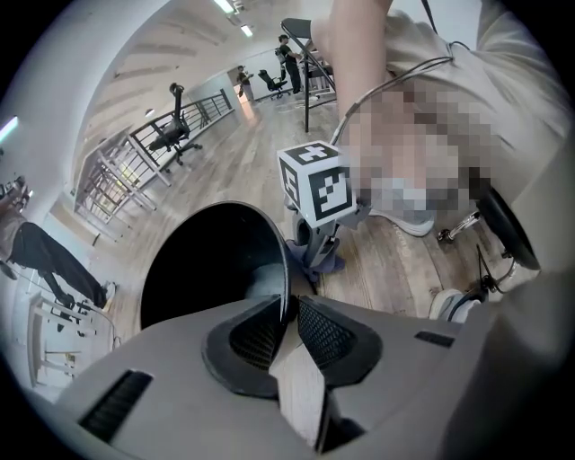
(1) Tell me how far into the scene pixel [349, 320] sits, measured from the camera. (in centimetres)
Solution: 6.6 centimetres
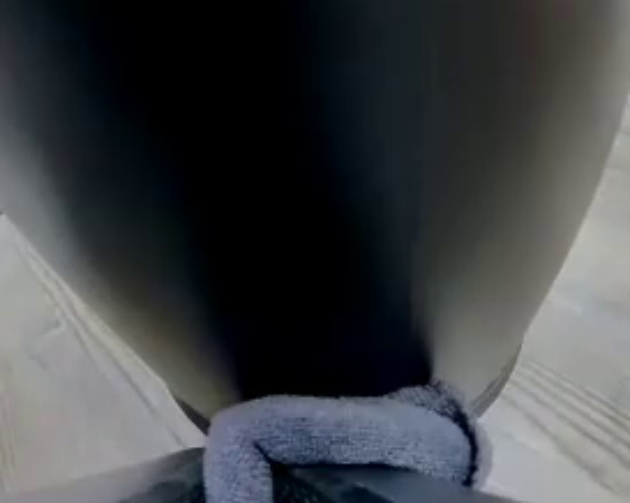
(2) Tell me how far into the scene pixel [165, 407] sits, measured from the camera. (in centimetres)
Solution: 16.5 centimetres
